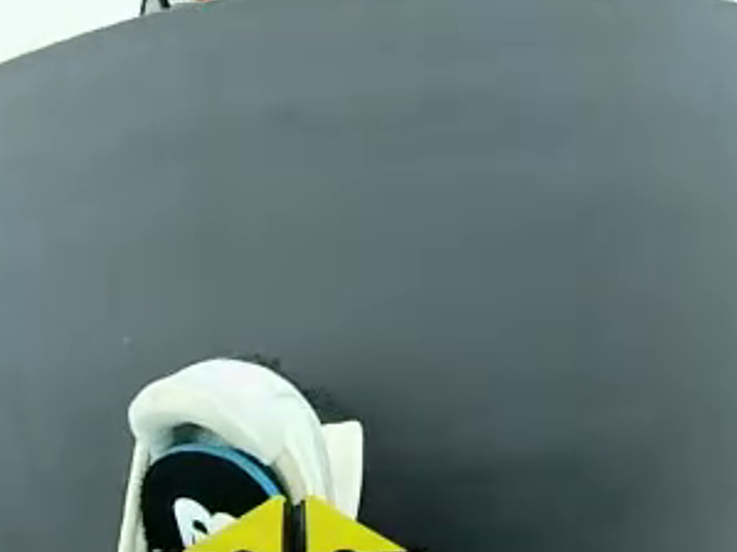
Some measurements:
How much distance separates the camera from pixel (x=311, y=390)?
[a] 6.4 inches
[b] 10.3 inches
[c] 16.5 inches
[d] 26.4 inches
b
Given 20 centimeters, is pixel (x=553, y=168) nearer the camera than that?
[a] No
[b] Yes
a
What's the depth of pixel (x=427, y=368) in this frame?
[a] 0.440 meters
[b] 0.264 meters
b
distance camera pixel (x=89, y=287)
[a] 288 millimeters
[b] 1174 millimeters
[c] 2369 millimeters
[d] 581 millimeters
a
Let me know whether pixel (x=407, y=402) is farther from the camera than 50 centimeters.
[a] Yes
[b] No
b
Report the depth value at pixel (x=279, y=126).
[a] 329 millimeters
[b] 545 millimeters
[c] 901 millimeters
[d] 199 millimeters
a
